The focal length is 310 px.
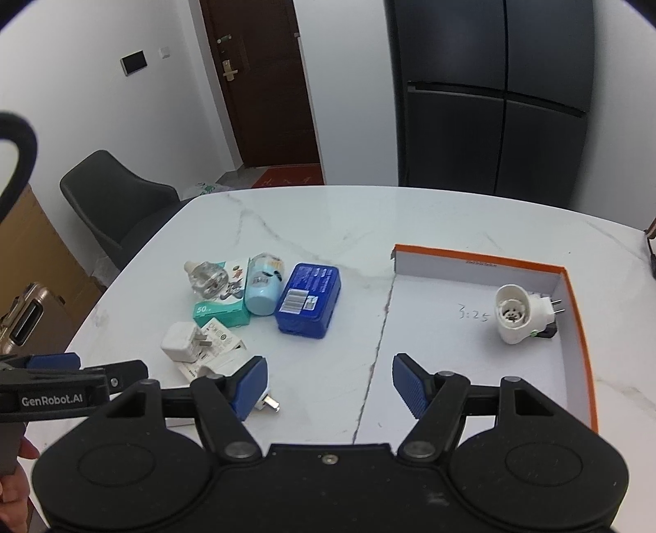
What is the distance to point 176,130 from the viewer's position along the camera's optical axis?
173.8 cm

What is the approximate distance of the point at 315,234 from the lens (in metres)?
0.488

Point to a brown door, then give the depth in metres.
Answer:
(262, 82), 1.859 metres

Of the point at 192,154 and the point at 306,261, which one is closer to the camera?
the point at 306,261

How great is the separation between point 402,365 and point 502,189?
137.7 cm

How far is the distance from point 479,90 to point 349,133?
58.3cm

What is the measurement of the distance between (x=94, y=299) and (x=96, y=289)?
50mm

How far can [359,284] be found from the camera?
39.8cm

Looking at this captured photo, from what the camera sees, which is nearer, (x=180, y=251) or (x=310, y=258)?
(x=310, y=258)

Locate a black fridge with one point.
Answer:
[492, 94]

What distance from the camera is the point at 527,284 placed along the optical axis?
335 mm

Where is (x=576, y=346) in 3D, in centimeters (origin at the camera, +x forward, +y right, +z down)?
(24.7, 26.5, 6.3)

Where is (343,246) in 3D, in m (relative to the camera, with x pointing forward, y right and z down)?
(0.456, 0.020, -0.062)

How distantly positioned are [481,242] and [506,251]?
41 millimetres

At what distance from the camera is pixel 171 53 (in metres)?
1.439

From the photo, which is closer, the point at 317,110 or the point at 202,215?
the point at 202,215

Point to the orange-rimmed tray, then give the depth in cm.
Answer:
(479,259), 34.0 cm

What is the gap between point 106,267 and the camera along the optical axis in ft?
4.173

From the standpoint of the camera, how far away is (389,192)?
550mm

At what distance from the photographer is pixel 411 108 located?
105.2cm
